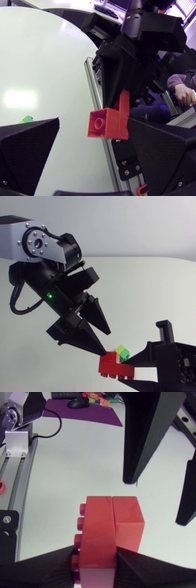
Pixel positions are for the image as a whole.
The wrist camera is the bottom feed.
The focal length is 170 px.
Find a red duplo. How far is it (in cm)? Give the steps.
Location: (117, 528)
Edges: (115, 525), (144, 522)
Size in the image = √((144 − 115)² + (525 − 522)²) = 29 px
Actual size ≈ 2.2 cm
Depth = focal length × actual size ÷ size in the image = 170 × 2.2 ÷ 29 = 12.9 cm
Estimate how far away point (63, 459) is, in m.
0.444
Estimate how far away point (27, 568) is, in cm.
6.1
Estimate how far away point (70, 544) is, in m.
0.303
